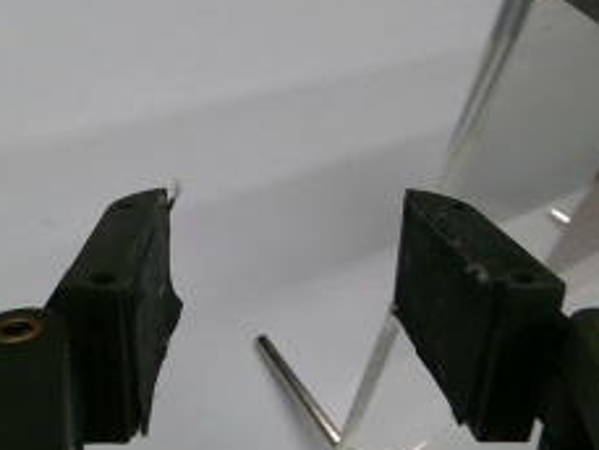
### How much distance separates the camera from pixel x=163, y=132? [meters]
0.312 m

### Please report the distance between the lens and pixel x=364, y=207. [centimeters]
31.9 cm

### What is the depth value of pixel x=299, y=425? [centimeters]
22.6 cm

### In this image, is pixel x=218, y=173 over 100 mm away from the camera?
yes

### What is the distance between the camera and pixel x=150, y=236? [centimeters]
9.2 cm

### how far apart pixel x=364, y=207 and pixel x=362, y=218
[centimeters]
0.9 cm

